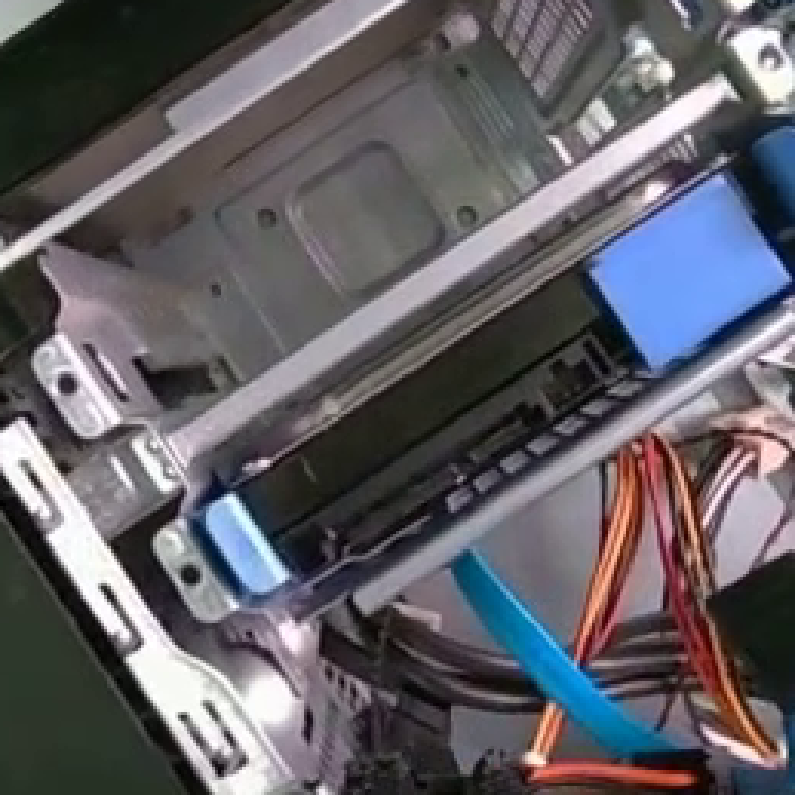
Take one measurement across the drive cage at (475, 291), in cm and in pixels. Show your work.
Real span ≈ 14.1 cm
Edges: (63, 575), (794, 73)
Apparent span = sqrt((794 - 63)^2 + (575 - 73)^2) = 887 px
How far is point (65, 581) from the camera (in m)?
0.189
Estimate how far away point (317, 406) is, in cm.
20.8
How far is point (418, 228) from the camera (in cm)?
35.5
